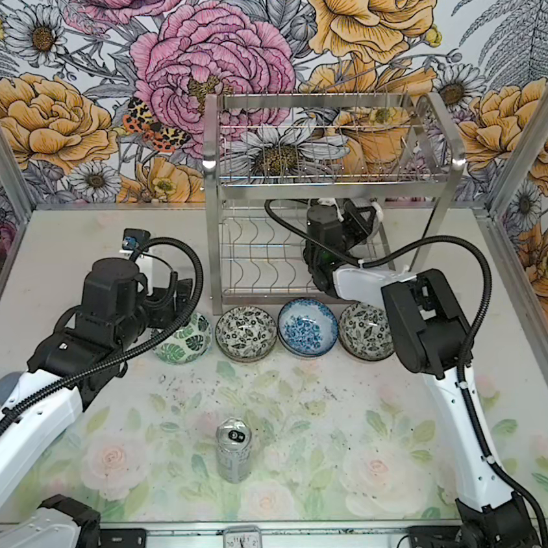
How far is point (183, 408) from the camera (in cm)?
90.2
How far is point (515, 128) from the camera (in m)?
1.11
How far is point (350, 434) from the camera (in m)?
0.87
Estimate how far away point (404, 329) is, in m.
0.68
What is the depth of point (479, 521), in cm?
66.7
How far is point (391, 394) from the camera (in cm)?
91.6
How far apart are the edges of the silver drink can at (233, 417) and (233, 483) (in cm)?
12.7
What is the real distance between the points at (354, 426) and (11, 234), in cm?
90.2
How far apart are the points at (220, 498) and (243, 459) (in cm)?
13.2
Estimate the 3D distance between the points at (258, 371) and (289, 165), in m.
0.49
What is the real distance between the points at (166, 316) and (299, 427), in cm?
35.3
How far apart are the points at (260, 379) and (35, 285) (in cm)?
52.7
